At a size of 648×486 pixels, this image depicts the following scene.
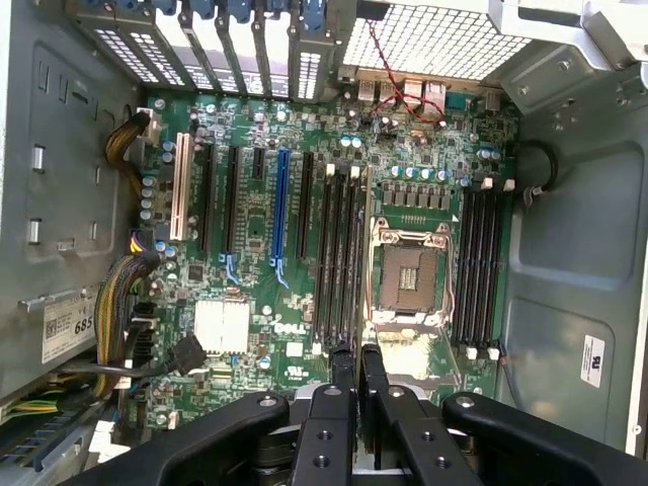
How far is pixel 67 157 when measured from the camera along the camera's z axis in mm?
233

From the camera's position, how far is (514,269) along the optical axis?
0.351 metres

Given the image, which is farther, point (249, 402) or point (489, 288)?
point (489, 288)

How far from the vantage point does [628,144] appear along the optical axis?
235 millimetres

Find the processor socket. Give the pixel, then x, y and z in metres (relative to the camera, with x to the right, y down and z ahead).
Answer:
(410, 267), at (0.076, 0.018, 0.350)

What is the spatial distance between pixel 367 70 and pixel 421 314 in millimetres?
208

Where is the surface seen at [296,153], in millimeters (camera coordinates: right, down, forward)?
(-23, -80, 339)

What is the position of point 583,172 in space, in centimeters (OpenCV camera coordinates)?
(18.2, -5.2, 27.5)

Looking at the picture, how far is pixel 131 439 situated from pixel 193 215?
0.622 ft

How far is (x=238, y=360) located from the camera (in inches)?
13.46

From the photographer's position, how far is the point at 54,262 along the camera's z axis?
0.228 meters

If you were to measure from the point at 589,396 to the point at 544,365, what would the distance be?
0.049 meters

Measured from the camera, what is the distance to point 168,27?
0.229 metres

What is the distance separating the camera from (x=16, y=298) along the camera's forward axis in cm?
19.9

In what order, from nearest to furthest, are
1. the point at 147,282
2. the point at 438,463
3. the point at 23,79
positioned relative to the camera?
the point at 438,463
the point at 23,79
the point at 147,282

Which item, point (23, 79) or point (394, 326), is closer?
point (23, 79)

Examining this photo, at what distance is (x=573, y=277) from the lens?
278mm

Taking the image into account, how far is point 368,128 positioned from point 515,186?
0.144m
